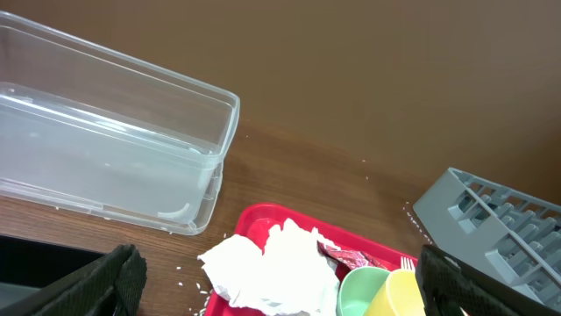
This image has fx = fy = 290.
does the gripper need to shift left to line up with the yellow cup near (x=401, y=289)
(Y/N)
N
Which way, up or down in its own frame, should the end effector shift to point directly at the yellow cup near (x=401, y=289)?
Move the gripper down.
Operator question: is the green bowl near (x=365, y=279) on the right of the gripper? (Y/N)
Y
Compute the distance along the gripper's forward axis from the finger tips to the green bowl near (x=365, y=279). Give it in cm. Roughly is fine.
14 centimetres in the pointing direction.
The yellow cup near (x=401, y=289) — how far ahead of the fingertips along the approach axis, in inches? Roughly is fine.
4 inches ahead.
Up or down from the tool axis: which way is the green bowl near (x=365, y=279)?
It's down in the gripper's frame.
